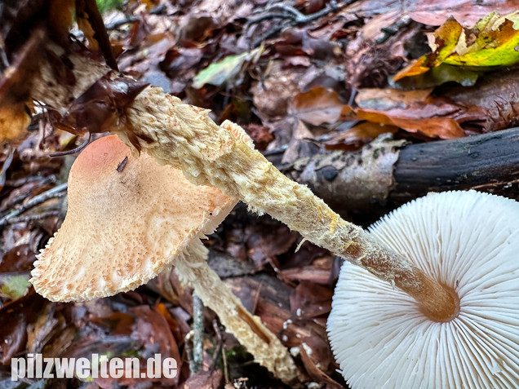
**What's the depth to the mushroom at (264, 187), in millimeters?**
93 mm

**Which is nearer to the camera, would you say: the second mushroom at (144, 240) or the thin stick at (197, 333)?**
the second mushroom

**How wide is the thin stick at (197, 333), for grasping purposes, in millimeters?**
3 mm

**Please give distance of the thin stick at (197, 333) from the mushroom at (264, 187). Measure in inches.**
2.5 in

